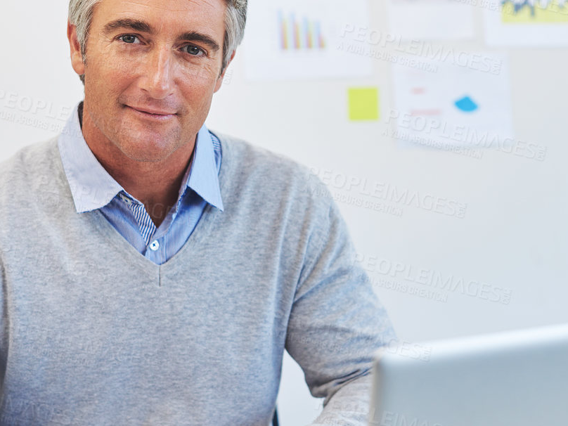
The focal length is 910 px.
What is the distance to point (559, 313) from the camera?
2.66 m

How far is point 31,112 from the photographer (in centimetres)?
231

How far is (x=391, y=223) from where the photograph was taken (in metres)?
2.53

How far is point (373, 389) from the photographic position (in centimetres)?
62

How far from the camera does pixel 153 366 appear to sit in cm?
137

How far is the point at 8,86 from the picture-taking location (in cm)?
229

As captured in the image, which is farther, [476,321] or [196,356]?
[476,321]

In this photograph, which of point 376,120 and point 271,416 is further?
point 376,120

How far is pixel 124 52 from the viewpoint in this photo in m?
1.39

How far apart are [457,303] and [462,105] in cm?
57

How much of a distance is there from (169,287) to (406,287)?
4.26 feet

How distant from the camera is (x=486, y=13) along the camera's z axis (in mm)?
2540

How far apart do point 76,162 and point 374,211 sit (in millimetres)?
1264

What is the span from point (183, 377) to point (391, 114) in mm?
1323

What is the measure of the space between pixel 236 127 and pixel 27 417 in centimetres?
122

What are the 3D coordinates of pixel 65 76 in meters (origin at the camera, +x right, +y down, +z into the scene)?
(-0.54, -0.34, 2.32)

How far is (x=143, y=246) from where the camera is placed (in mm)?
1385

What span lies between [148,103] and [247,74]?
1094 mm

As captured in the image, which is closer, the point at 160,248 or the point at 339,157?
the point at 160,248

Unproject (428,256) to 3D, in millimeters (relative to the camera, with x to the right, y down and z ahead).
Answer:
(408, 124, 2552)

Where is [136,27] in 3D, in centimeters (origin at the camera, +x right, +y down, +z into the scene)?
(-22, -27, 137)
